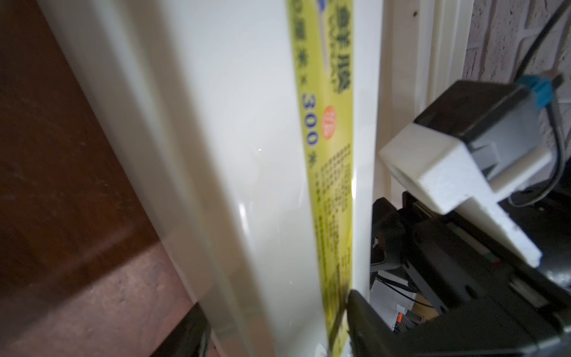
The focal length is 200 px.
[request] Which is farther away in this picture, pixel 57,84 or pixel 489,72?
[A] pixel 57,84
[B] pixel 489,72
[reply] B
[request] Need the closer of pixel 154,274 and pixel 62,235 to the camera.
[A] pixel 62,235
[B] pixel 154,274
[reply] A
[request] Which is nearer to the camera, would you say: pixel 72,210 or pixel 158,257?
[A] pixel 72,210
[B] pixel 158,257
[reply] A
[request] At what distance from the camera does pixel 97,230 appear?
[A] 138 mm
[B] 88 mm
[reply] B
